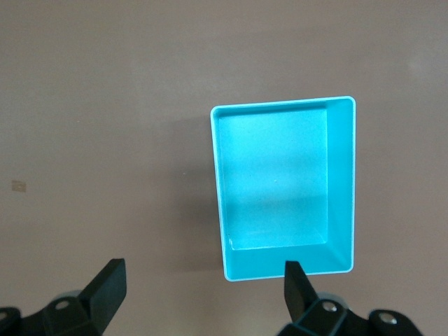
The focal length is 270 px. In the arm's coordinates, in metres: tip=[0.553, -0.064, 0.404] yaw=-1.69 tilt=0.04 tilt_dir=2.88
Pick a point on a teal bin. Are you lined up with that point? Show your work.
Teal bin: pixel (283, 153)
Spot straight below the gripper: (218, 177)
Error right in the picture ≈ 0.133 m
Error up in the picture ≈ 0.030 m
Picture right, in the arm's axes = (cos(yaw), sin(yaw)) = (cos(-1.69), sin(-1.69)) = (-0.119, -0.993)
Picture up, in the arm's axes = (-sin(yaw), cos(yaw)) = (0.993, -0.119)
Move = error right · picture right + error up · picture up = 0.133 · (-0.119, -0.993) + 0.030 · (0.993, -0.119) = (0.014, -0.136) m
New position = tip + move = (0.553, -0.064) + (0.014, -0.136) = (0.567, -0.200) m
Length of the move = √(0.014² + (-0.136)²) = 0.137 m
Lined up (within 0.02 m)? 0.137 ≥ 0.02, so no
